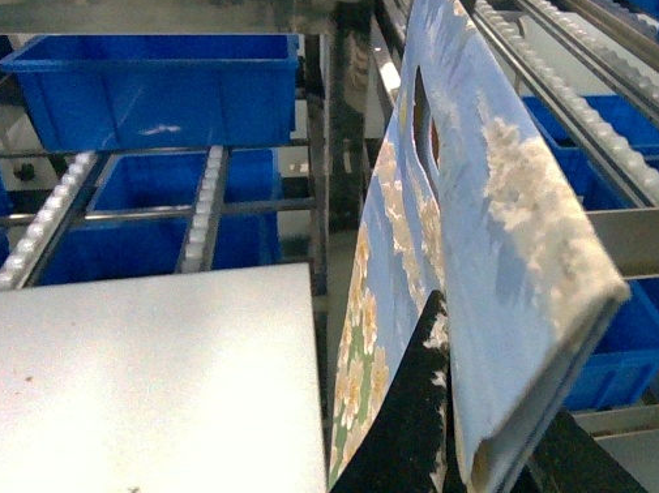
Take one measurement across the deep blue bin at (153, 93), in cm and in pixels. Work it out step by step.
Physical size ≈ 43.2 cm
Endpoints: (24, 93), (294, 93)
Apparent size = 294 - 24 = 270 px
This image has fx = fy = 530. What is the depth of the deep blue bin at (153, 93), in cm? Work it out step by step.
Depth = focal length · physical size / apparent size = 530 · 43.2 / 270 = 84.8 cm
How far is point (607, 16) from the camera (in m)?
1.035
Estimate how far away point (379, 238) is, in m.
0.172
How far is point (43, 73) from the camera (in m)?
0.831
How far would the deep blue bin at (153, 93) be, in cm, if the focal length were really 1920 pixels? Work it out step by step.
Depth = focal length · physical size / apparent size = 1920 · 43.2 / 270 = 307.2 cm
